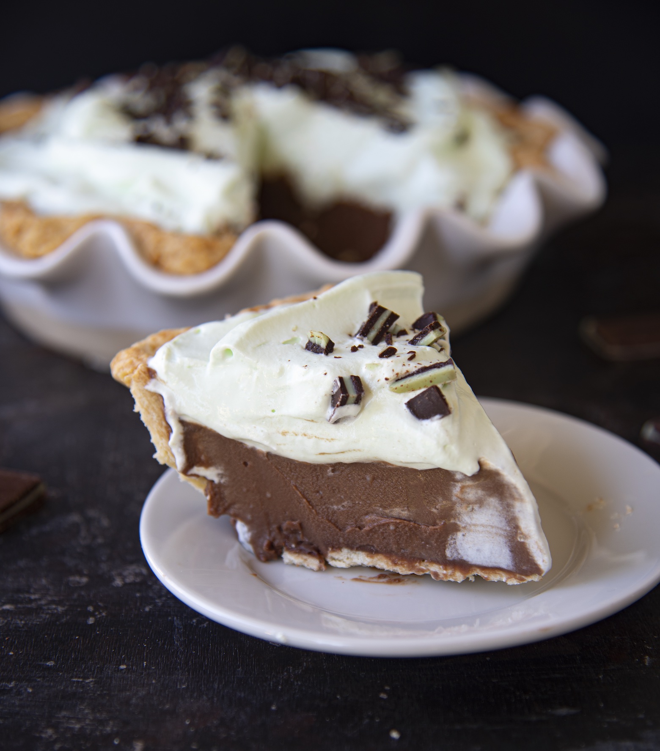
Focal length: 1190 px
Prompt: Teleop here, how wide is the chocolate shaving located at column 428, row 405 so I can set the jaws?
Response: Approximately 1.1cm.

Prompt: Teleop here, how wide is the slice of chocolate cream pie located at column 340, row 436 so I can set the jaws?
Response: Approximately 8.7cm.

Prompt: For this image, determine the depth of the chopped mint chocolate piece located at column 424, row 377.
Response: Approximately 31.5cm.

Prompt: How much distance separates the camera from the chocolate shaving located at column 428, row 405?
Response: Approximately 31.1cm.

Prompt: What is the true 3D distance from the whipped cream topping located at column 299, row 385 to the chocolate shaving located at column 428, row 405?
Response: Approximately 3.6cm.

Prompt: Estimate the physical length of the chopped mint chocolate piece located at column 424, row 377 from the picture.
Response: Approximately 1.8cm.

